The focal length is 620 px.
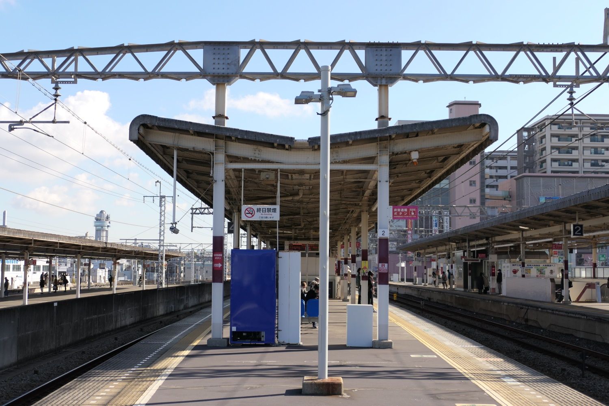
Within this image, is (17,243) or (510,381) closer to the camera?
(510,381)

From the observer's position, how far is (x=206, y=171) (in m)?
17.0

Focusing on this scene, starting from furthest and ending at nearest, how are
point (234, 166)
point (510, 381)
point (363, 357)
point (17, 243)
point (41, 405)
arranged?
point (17, 243), point (234, 166), point (363, 357), point (510, 381), point (41, 405)

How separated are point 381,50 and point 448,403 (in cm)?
1083

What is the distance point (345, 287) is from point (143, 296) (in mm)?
9887

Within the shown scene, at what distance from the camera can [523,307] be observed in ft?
82.0

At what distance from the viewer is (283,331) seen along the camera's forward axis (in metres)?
13.7

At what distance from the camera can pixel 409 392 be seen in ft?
29.1

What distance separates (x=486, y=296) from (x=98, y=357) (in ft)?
77.5

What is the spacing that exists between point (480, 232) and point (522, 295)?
7088 mm

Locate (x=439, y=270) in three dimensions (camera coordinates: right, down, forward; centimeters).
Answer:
(1500, 751, 6888)

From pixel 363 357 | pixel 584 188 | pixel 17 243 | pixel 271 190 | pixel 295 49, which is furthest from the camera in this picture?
pixel 584 188

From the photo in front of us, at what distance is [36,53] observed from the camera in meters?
17.8

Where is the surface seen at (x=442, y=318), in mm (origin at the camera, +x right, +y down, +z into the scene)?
(6238, 5209, 28047)

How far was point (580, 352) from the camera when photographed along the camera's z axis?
16094 millimetres

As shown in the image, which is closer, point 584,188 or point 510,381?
point 510,381

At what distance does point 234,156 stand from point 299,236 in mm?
29940

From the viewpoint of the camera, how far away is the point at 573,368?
43.8 ft

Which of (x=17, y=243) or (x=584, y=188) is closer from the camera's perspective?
(x=17, y=243)

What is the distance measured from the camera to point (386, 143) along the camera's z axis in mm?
14352

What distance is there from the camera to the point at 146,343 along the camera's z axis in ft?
46.6

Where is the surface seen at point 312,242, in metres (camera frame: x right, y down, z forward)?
(0.46, 2.32, 36.00)

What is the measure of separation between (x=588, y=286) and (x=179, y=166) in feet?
70.2
